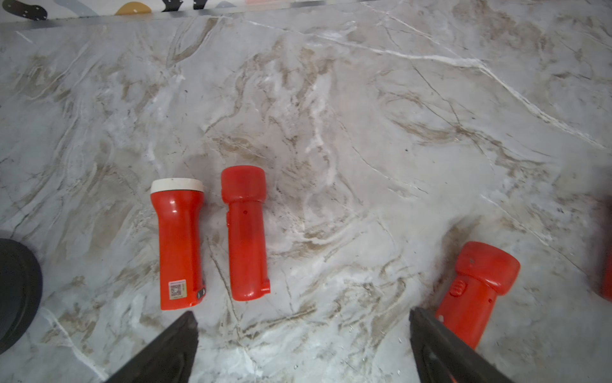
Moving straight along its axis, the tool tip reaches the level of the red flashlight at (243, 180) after 13.2 cm.
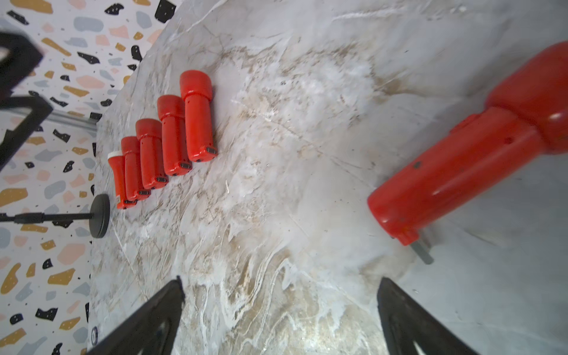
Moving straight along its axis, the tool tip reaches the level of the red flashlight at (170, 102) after 27.4 cm.
